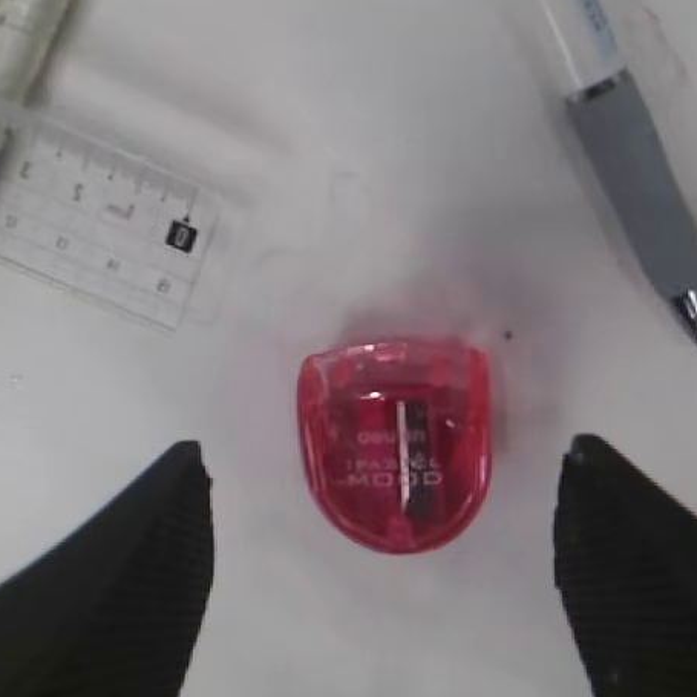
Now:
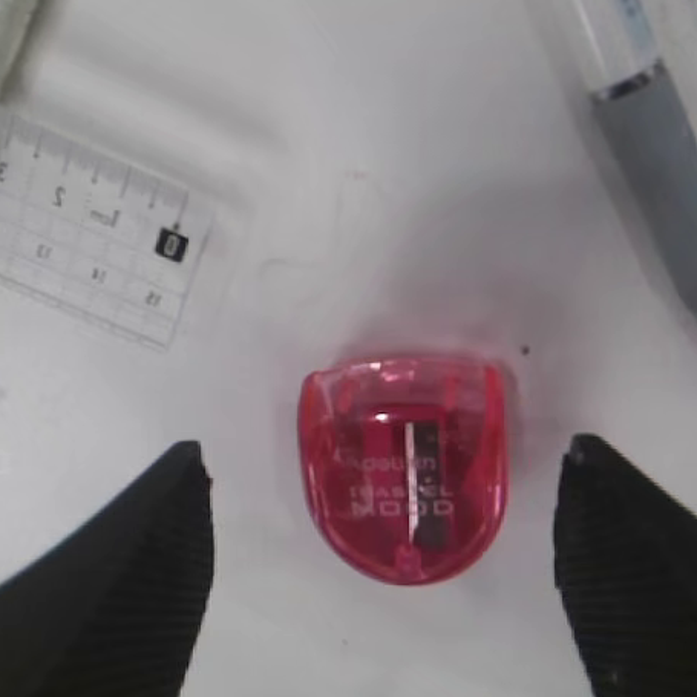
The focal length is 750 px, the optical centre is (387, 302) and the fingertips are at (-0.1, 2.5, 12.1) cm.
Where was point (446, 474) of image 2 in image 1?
[435, 447]
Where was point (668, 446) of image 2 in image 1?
[640, 423]
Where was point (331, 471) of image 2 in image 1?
[328, 445]
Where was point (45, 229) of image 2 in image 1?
[63, 222]
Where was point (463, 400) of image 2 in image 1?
[451, 380]
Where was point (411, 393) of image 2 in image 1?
[402, 374]
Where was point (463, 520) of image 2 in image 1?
[451, 490]
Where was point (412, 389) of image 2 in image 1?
[404, 370]
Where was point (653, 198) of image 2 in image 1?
[621, 190]
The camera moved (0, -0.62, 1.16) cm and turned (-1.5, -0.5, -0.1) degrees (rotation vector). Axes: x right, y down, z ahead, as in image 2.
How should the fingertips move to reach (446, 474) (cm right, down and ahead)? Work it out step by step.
Same point in image 1: (435, 447)
Lens distortion: small
With the camera's turn undone = (435, 447) rotated by (1.5, 0.5, 0.1) degrees = (441, 427)
Parallax in y = 427 - 474 = -47 px
Pixels from centre = 427 - 302 = 125 px
Depth = (focal length * move down - pixels from centre * move ahead) / parallax = (750 * (-0.62) - 125 * 1.16) / (-47) = (-465 - 145) / (-47) = -610 / (-47) = 13.0 cm
Right of the camera = (x - centre x) * depth / focal length = (446 - 387) * 13.0 / 750 = 1.0 cm
Down from the camera = (y - centre y) * depth / focal length = (474 - 302) * 13.0 / 750 = 3.0 cm
Offset = (right, down, depth) - fingertips = (1.0, 3.0, 13.0) - (-0.1, 2.5, 12.1) = (1.1, 0.5, 0.9) cm
Between the fingers? maybe
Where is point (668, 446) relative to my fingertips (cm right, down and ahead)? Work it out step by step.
Same point in image 1: (640, 423)
Lens distortion: small
With the camera's turn undone = (640, 423) rotated by (1.5, 0.5, 0.1) degrees = (646, 404)
Parallax in y = 404 - 446 = -42 px
Pixels from centre = 404 - 302 = 102 px
Depth = (focal length * move down - pixels from centre * move ahead) / parallax = (750 * (-0.62) - 102 * 1.16) / (-42) = (-465 - 118.32) / (-42) = -583.32 / (-42) = 13.9 cm
Right of the camera = (x - centre x) * depth / focal length = (668 - 387) * 13.9 / 750 = 5.2 cm
Down from the camera = (y - centre y) * depth / focal length = (446 - 302) * 13.9 / 750 = 2.7 cm
Offset = (right, down, depth) - fingertips = (5.2, 2.7, 13.9) - (-0.1, 2.5, 12.1) = (5.3, 0.2, 1.8) cm
Between the fingers? no
